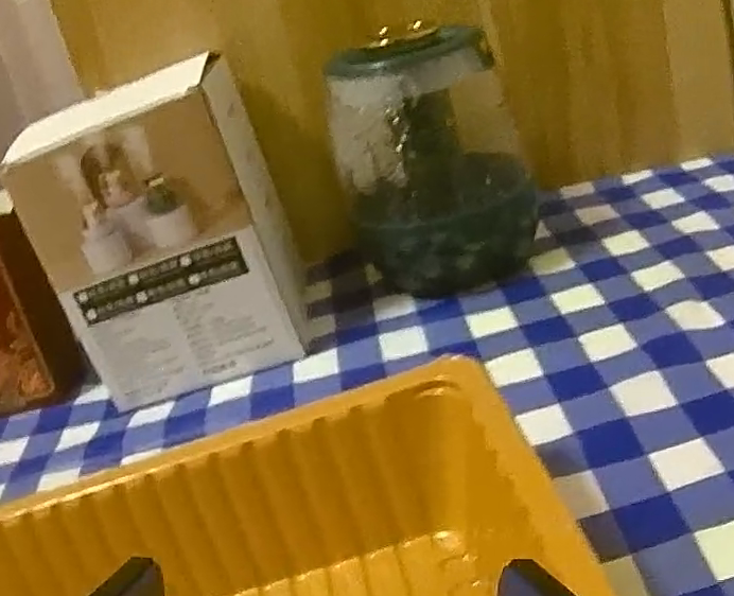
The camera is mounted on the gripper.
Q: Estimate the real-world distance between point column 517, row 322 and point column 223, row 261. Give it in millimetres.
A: 178 millimetres
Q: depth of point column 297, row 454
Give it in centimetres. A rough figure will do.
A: 32 centimetres
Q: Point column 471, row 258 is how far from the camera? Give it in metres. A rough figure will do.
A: 0.50 metres
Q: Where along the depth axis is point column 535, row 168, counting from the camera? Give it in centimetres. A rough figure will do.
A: 62 centimetres
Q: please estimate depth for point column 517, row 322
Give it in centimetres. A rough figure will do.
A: 47 centimetres
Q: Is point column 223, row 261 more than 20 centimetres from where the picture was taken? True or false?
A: true
